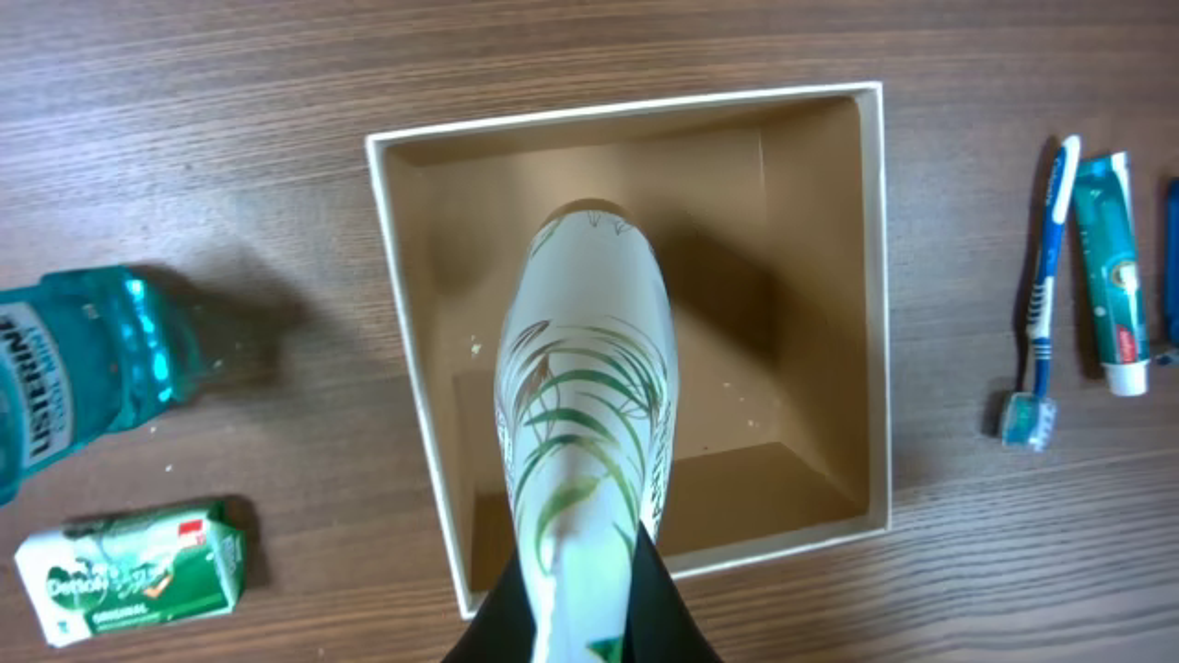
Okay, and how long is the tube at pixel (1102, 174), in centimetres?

Best guess, 14.1cm.

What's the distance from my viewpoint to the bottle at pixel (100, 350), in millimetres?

About 246mm from the camera.

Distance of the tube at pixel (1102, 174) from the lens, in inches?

Around 13.3in.

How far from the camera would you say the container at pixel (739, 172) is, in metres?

It's 0.319m away.

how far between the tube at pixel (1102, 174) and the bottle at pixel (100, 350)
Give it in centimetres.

51.4cm or so.

